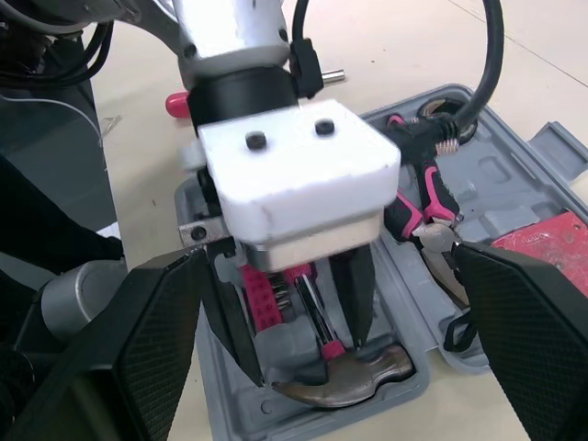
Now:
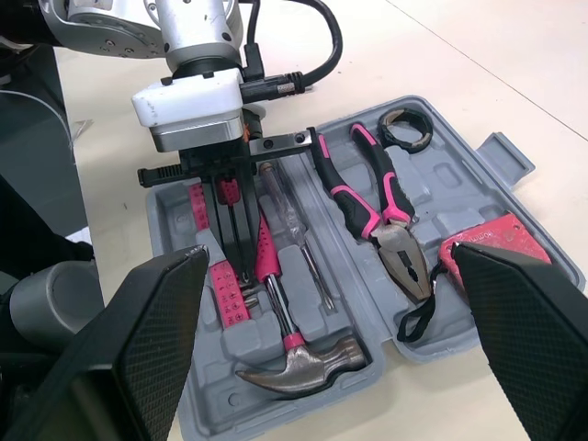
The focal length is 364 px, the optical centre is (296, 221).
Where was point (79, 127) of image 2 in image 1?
[108, 123]
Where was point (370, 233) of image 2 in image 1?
[411, 232]
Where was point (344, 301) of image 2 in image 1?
[384, 306]
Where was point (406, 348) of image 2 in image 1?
[454, 358]
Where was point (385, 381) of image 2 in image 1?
[429, 393]
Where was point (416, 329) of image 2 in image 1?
[464, 337]
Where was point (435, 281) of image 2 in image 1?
hidden
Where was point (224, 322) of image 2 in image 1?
[257, 325]
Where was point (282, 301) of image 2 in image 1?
[317, 304]
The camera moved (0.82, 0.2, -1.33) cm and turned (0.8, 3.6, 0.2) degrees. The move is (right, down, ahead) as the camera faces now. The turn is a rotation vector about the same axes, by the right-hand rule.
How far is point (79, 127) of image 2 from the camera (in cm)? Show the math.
In image 1: (108, 123)
Lens distortion: small
Without the rotation = (108, 123) rotated by (-0.8, -3.6, -0.2) degrees = (78, 126)
Disparity in x = 78 - 79 = -1 px, too small to triangulate
Depth ≈ 38.6 cm
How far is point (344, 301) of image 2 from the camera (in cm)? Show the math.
In image 1: (384, 306)
Lens distortion: small
Without the rotation = (384, 306) rotated by (-0.8, -3.6, -0.2) degrees = (361, 310)
Disparity in x = 361 - 344 = 17 px
Pixels from centre = 361 - 296 = 65 px
Depth = (focal length × move right - pixels from centre × move ahead) / disparity = (364 × 0.82 - 65 × (-1.33)) / 17 = (298.48 - (-86.45)) / 17 = 384.93 / 17 = 22.6 cm
